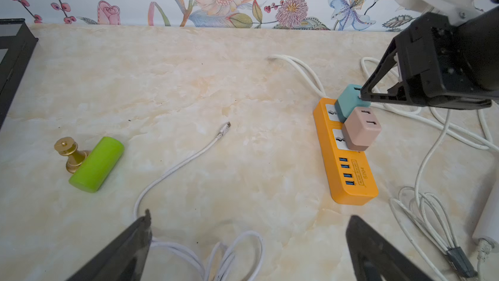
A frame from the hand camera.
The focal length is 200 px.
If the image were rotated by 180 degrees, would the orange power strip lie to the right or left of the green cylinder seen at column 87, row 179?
left
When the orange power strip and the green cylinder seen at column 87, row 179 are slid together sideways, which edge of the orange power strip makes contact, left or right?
left
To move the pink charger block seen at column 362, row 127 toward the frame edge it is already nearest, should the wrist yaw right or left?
left
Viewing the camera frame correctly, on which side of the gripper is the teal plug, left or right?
right
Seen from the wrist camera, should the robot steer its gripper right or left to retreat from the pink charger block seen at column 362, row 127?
left
